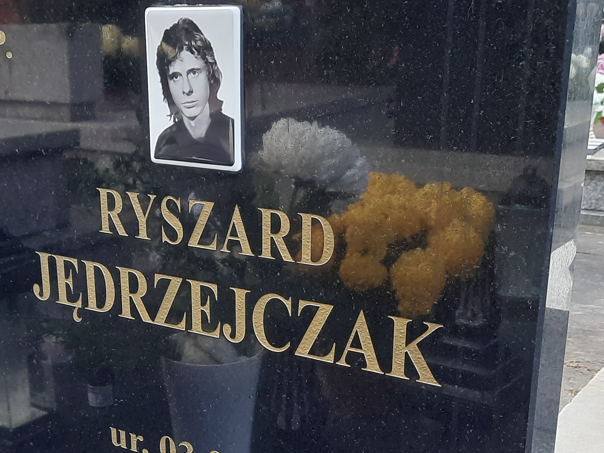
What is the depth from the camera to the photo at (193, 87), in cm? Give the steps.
Edge pixels: (193, 7), (194, 166)
True span across the view ≈ 12.3 cm
Span in pixels = sqrt((194 - 193)^2 + (166 - 7)^2) = 159 px
Focal length ≈ 980 px
Depth = focal length * true span / span in pixels = 980 * 12.3 / 159 = 75.8 cm
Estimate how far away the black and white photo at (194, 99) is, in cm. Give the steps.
Edge pixels: (195, 6), (197, 166)
True span across the view ≈ 12.4 cm
Span in pixels = sqrt((197 - 195)^2 + (166 - 6)^2) = 160 px
Depth = focal length * true span / span in pixels = 980 * 12.4 / 160 = 76.0 cm
